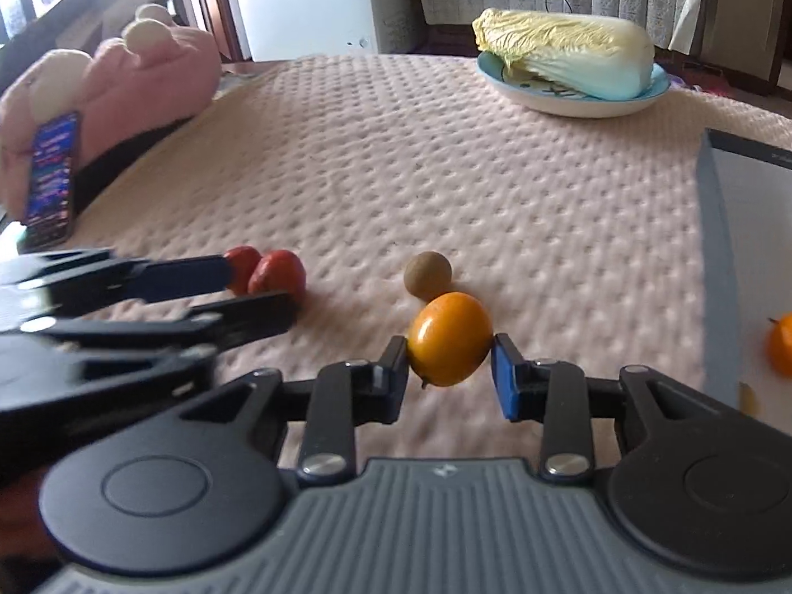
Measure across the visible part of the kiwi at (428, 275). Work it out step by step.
Physical span ≈ 2.6 cm
Edge pixels: (405, 288), (450, 265)
Span in pixels = sqrt((450 - 405)^2 + (288 - 265)^2) = 51 px
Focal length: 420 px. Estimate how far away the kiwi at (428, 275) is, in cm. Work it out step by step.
Depth = focal length * physical span / span in pixels = 420 * 2.6 / 51 = 21.4 cm
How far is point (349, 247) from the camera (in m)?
0.26
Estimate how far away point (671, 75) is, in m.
1.43
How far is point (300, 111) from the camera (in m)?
0.42
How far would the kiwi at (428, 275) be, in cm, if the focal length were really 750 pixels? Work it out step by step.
Depth = focal length * physical span / span in pixels = 750 * 2.6 / 51 = 38.2 cm
